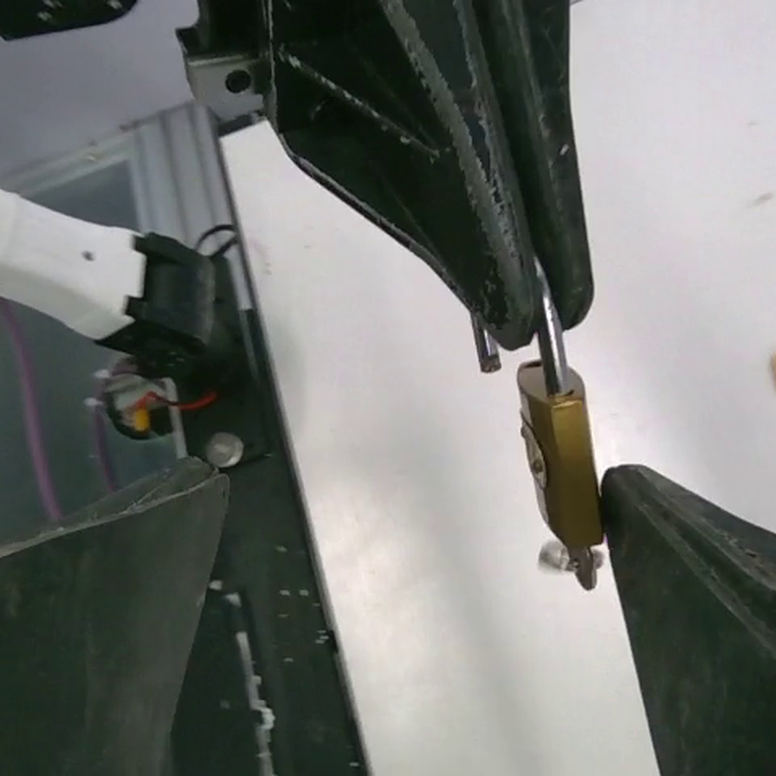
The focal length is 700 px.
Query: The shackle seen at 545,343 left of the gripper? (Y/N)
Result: N
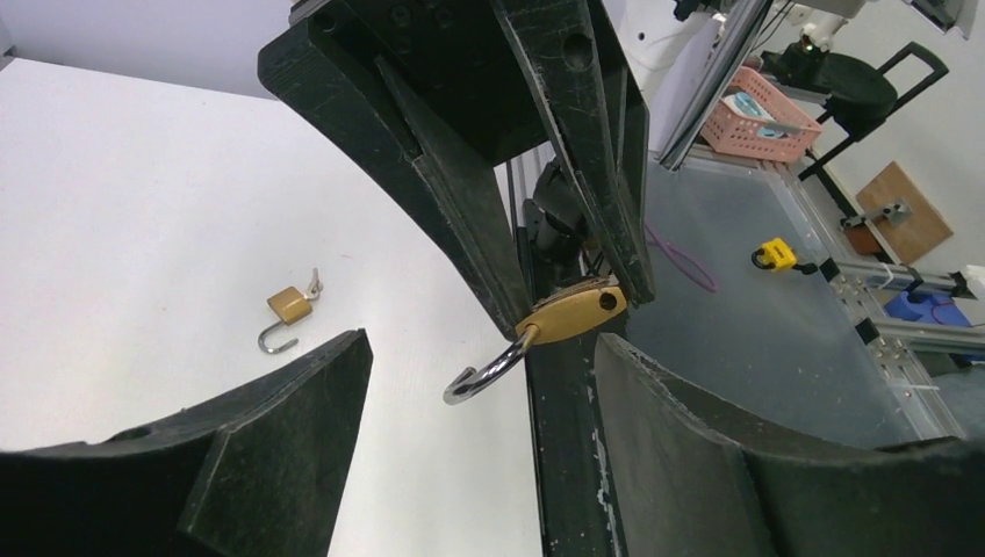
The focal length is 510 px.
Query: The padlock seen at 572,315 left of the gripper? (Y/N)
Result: N
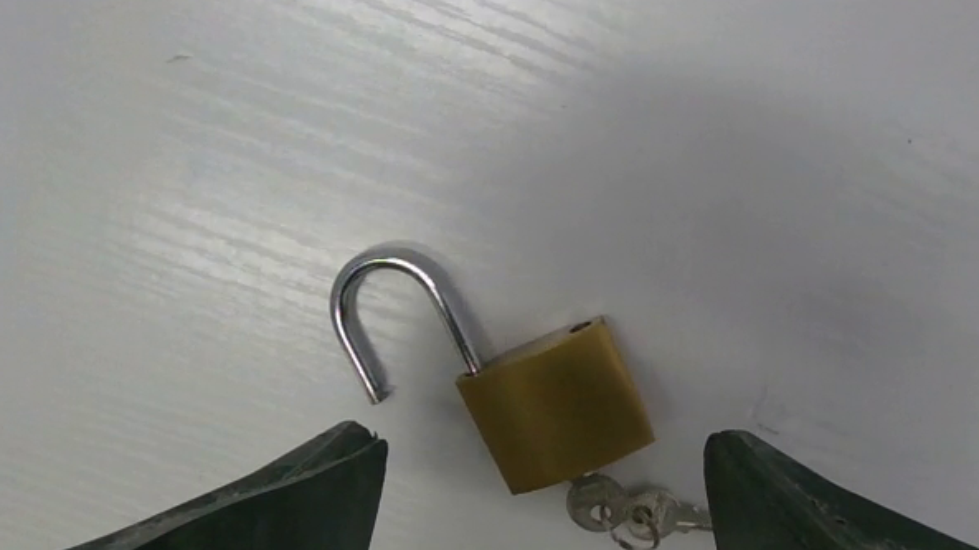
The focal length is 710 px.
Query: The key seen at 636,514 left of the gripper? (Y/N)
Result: N
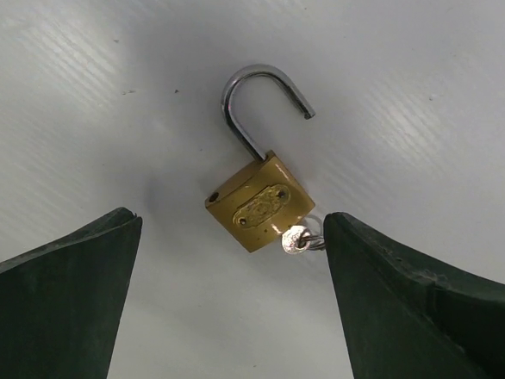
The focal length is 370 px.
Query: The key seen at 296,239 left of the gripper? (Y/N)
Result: N
